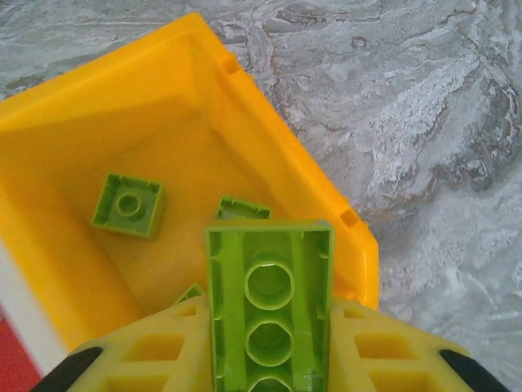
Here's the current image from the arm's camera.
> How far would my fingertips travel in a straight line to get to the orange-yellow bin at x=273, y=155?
82 millimeters
